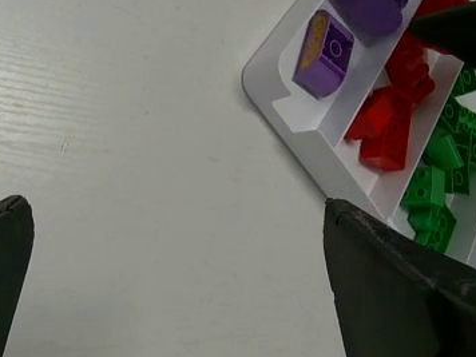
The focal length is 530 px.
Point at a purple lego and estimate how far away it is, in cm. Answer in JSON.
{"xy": [328, 46], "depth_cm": 39.6}
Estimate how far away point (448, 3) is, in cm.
47.1
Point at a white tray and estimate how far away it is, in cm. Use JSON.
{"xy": [340, 169], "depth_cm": 37.2}
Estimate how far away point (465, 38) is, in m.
0.355
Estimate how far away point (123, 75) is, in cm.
31.6
